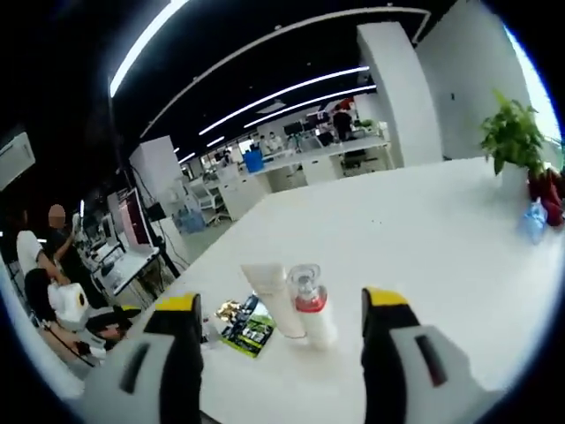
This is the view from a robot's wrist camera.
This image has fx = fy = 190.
**Any idea how far the spot at pixel <237, 192> is from the spot at pixel <394, 310> (feet)? Return JSON.**
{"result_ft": 10.2}

**Distance to the spot at pixel <295, 104> exceeds distance to the spot at pixel <394, 310> by how much (feet)? Return JSON.**
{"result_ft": 16.7}

**Let me know the depth of the spot at pixel <230, 60>. Report lengths in feet. Return JSON.**
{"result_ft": 7.3}

**I want to know how far the spot at pixel <331, 121> is from the camera. Report lengths in feet. Return JSON.**
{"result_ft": 14.5}

**If you measured from the camera, how much farther would the spot at pixel <178, 149> be than the spot at pixel <366, 123> (feet)? Return JSON.**
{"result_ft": 3.4}

